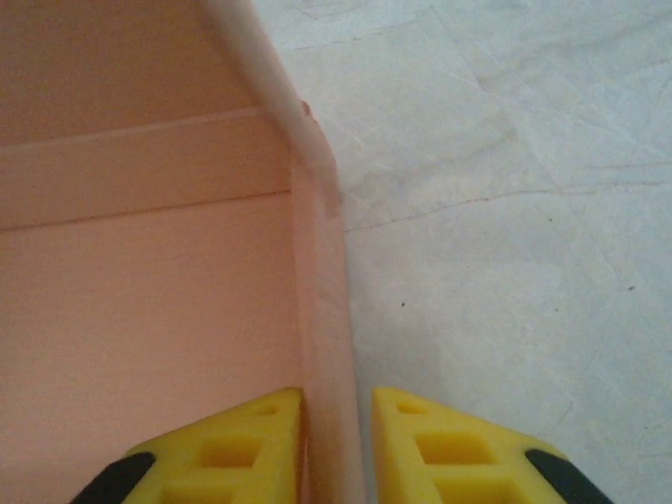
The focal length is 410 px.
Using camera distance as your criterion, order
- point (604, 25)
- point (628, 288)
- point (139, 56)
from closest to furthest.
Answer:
point (139, 56)
point (628, 288)
point (604, 25)

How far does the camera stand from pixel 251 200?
0.443 ft

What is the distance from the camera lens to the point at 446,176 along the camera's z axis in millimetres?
138

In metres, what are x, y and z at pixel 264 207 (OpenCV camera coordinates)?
(-0.022, -0.015, 0.134)

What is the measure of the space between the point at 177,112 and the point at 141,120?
0.39 inches

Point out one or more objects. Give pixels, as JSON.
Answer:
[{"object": "side wall", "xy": [319, 273]}]

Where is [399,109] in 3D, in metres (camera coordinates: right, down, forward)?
(0.024, -0.051, 0.146)

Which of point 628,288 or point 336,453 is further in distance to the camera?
point 628,288

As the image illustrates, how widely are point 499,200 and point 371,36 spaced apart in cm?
7.9

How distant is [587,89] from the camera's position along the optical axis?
13.9 cm

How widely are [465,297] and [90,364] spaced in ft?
0.39

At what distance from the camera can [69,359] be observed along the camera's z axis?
13.1 cm

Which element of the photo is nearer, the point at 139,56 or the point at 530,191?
the point at 139,56

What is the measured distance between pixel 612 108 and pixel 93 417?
194 mm

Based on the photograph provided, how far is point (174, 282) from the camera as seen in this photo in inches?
5.20

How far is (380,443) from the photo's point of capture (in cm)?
7.5

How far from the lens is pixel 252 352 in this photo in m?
0.12

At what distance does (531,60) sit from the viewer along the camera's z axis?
0.14 meters
